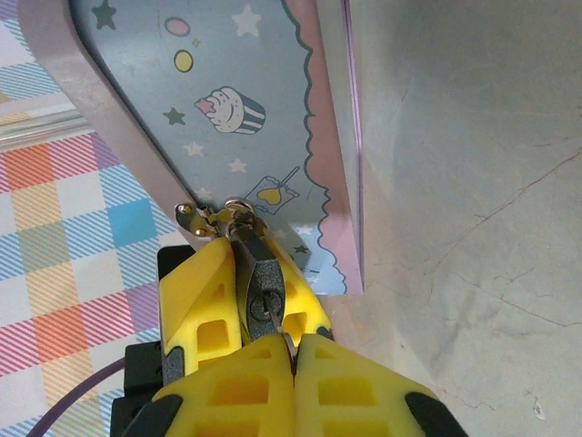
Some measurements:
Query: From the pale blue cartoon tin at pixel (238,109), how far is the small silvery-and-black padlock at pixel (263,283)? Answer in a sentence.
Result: That's roughly 5.2 cm.
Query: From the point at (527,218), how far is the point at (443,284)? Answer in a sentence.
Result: That's roughly 8.2 cm.
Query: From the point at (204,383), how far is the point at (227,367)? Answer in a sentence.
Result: That's roughly 0.7 cm.
